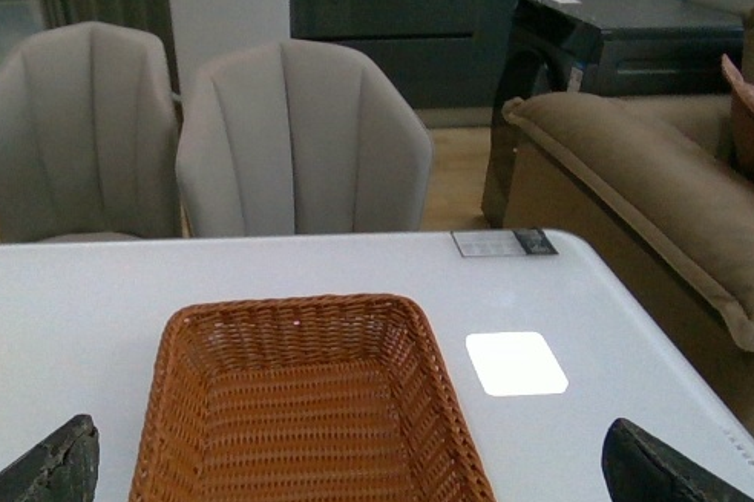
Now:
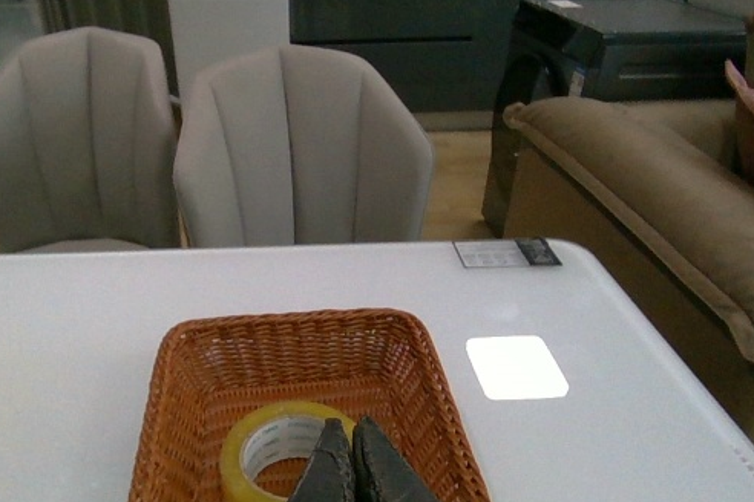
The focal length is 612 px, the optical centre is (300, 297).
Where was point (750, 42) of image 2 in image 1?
[747, 37]
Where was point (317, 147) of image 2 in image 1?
[318, 141]
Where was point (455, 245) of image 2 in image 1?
[454, 235]
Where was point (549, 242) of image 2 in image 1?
[546, 232]
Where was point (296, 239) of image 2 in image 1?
[297, 230]
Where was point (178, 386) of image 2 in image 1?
[182, 368]
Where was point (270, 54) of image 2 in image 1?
[271, 49]
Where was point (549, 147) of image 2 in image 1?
[547, 142]
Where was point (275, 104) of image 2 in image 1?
[276, 98]
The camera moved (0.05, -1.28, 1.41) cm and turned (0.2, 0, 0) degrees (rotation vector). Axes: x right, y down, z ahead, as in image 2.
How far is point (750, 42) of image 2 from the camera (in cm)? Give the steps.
Same point in image 1: (747, 37)
Lens distortion: small
Without the rotation = (747, 37) rotated by (-0.2, 0, 0) degrees = (746, 40)
Parallax in x = 746 - 750 = -4 px, too small to triangulate
Depth by eye ~ 148.7 cm
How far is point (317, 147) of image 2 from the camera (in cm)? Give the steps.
Same point in image 1: (318, 141)
Lens distortion: small
Without the rotation = (318, 141) rotated by (-0.2, 0, 0) degrees = (318, 143)
Parallax in y = 143 - 147 = -4 px, too small to triangulate
Depth by eye ~ 115.9 cm
